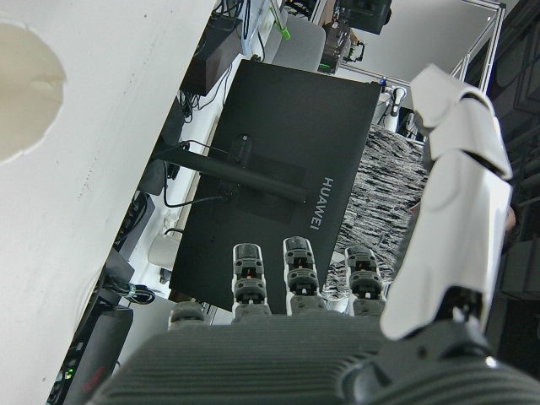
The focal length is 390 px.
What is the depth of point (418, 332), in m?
0.10
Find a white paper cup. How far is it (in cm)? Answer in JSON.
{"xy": [25, 84], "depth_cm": 23.0}
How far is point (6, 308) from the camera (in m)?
0.41
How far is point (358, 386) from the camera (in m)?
0.10
